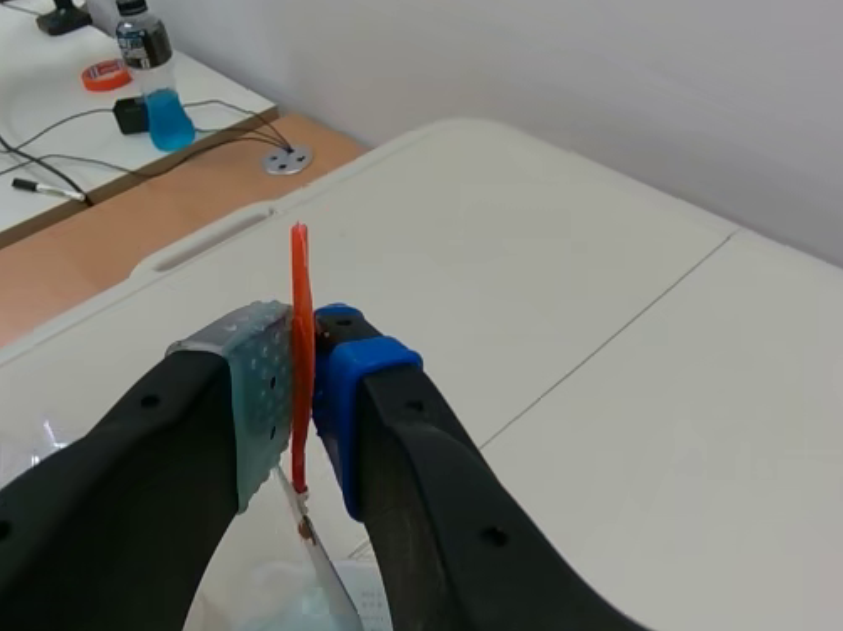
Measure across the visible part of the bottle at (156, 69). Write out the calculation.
True size ≈ 5.8 cm
Edges: (134, 77), (172, 64)
Apparent size = √((172 - 134)² + (77 - 64)²) = 40 px
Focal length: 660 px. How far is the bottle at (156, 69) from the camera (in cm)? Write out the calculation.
Depth = focal length × true size / apparent size = 660 × 5.8 / 40 = 95.7 cm
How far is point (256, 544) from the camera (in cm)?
33.5
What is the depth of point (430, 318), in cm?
43.7
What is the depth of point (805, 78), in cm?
49.4
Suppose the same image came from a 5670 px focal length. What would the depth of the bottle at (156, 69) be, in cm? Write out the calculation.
Depth = focal length × true size / apparent size = 5670 × 5.8 / 40 = 822.1 cm
